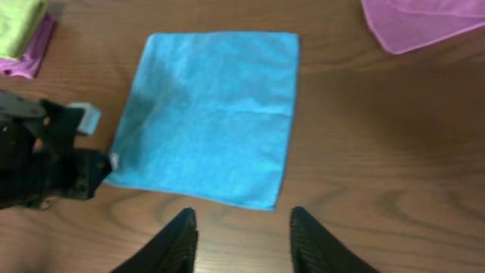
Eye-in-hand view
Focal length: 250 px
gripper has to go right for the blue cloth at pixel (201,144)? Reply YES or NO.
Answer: NO
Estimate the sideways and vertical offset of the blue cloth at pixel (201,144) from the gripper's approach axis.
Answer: left 65 millimetres, down 108 millimetres
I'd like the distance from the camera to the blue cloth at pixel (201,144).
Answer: ~399 millimetres
